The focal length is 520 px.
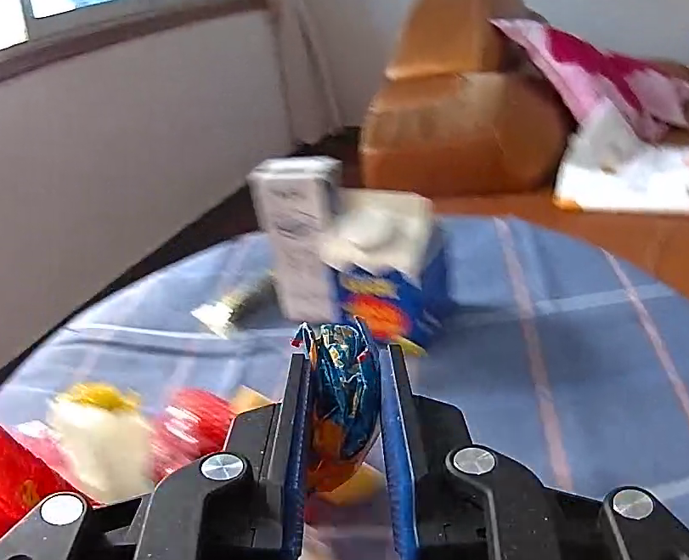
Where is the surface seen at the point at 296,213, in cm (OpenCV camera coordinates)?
(-3.6, -5.0, 39.7)

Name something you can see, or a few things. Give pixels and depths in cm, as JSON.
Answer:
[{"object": "crinkled blue-orange foil wrapper", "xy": [343, 400], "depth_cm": 11.4}]

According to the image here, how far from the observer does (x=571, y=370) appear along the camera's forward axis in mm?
335

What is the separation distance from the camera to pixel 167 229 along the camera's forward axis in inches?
76.03

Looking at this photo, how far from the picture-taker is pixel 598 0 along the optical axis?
1984 millimetres

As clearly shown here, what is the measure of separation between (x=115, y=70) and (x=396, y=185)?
110.1 centimetres

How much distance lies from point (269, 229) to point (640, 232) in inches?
30.44

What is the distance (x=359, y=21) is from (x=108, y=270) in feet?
5.779

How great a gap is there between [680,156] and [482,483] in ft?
4.427

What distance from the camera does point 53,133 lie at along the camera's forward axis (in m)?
1.401

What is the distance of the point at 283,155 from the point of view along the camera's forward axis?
8.553 ft

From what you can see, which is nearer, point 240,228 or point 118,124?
point 118,124

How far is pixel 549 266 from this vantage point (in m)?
0.440

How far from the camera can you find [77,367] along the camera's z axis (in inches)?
16.52

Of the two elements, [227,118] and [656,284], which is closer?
[656,284]

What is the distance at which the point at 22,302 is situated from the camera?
136.7cm

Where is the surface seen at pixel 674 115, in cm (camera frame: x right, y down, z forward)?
(108.6, -51.1, 140.9)

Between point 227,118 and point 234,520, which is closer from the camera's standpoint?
point 234,520
